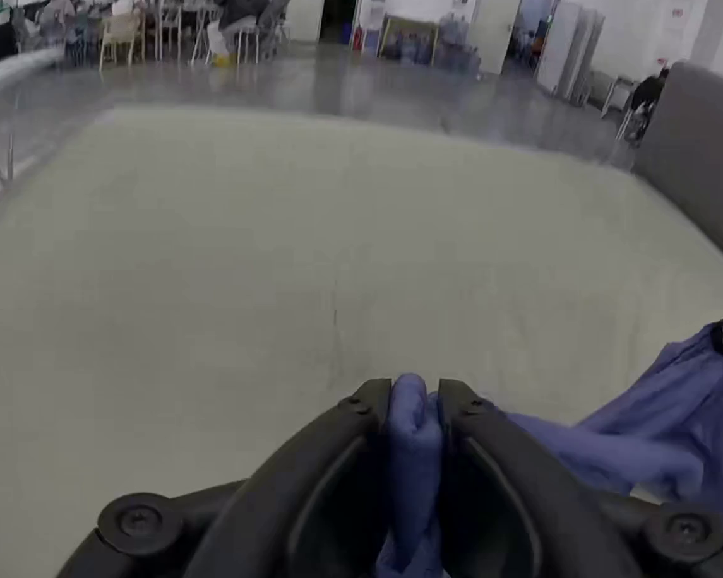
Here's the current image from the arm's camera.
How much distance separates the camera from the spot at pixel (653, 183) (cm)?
98.5 centimetres
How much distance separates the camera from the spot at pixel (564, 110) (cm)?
466.6 centimetres
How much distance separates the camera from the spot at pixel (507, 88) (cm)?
511.4 centimetres
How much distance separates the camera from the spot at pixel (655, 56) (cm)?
477.5 centimetres
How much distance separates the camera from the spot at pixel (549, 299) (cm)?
52.5 centimetres
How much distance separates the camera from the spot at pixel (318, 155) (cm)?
81.0 centimetres
